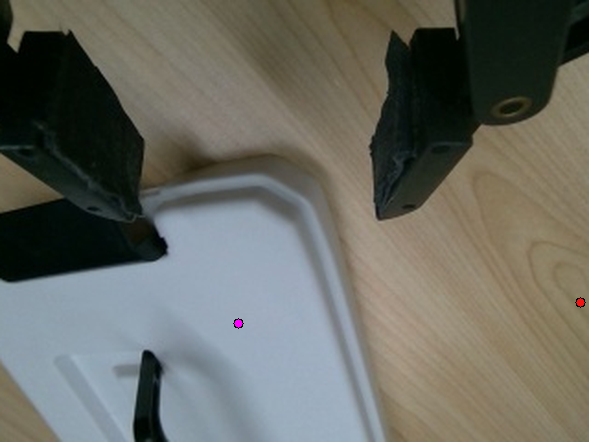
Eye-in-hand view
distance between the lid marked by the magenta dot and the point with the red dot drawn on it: 5 inches
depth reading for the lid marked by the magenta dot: 6 inches
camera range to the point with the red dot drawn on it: 6 inches
